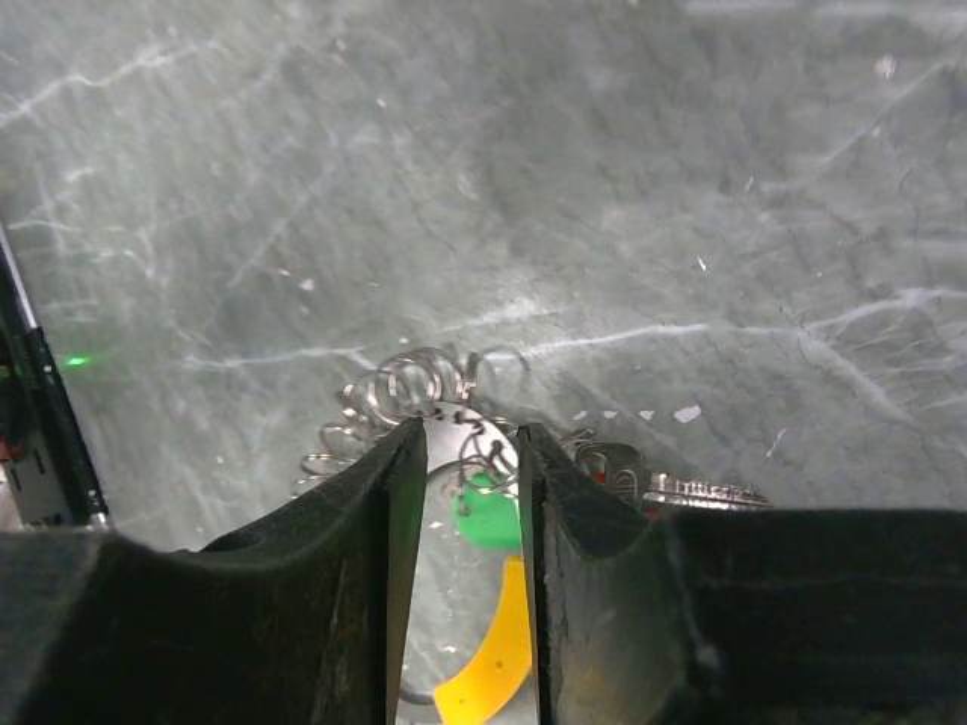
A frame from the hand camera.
What is the position of the green-tagged key relative to the gripper's fingertip point, as x, y, z in mm with camera axes x right, y down, z forward? Answer: (1, 36, 44)
from the fingertips to the yellow tag, what's the x, y, z offset in mm? axes are x right, y down, z forward. Answer: (2, 90, 47)
